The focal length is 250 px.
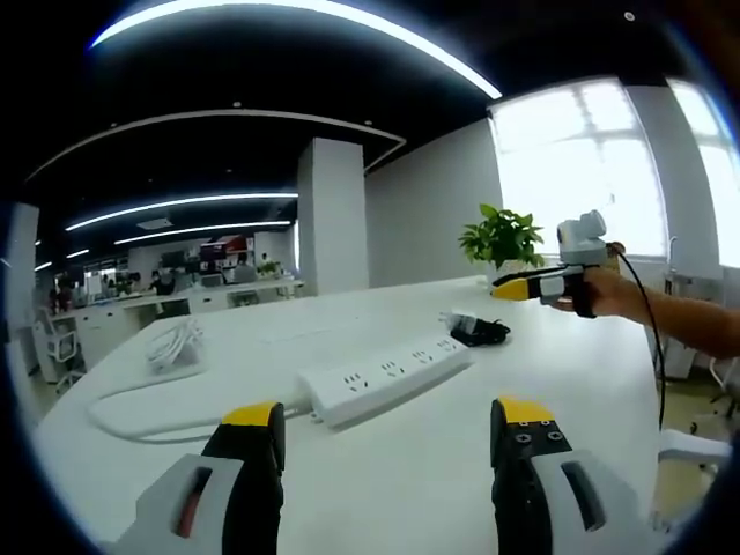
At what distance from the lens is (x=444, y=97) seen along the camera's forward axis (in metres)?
1.987

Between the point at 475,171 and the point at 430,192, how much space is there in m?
0.695

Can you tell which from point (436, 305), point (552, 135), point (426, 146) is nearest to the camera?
point (436, 305)

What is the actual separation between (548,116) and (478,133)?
86.0 cm

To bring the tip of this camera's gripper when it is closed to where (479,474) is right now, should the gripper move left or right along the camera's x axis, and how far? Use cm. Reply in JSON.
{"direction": "right", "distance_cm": 6.7}

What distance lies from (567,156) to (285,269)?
5.159 m

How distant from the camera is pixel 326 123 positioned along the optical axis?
93.33 inches

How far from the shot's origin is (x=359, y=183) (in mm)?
2880

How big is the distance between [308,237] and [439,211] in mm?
1623

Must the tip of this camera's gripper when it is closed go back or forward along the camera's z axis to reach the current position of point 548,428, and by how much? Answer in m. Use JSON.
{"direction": "back", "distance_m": 0.057}

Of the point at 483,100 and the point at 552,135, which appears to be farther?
the point at 483,100

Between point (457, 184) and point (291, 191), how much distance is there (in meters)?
3.241

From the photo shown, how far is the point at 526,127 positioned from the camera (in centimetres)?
170.7

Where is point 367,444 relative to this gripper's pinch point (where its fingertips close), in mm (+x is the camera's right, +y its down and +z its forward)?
(-8, 69, 39)

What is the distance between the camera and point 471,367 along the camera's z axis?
288 mm

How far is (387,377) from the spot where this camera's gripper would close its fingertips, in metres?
0.114

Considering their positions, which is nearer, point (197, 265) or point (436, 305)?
point (436, 305)

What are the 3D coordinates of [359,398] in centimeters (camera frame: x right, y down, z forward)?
(-2.0, 9.5, 20.3)

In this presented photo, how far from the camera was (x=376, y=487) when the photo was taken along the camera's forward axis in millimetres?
119

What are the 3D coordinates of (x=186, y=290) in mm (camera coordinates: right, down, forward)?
(-2258, -13, 2168)

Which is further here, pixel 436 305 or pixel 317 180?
pixel 317 180

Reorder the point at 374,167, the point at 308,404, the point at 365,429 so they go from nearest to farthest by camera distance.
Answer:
the point at 365,429, the point at 308,404, the point at 374,167

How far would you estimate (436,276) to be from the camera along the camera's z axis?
9.679 feet

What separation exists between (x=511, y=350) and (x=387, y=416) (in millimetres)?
224

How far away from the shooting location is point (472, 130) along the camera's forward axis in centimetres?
215.9

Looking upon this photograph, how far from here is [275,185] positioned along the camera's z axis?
13.000 ft

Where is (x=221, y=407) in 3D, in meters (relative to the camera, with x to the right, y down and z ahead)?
(-0.172, 0.124, 0.199)
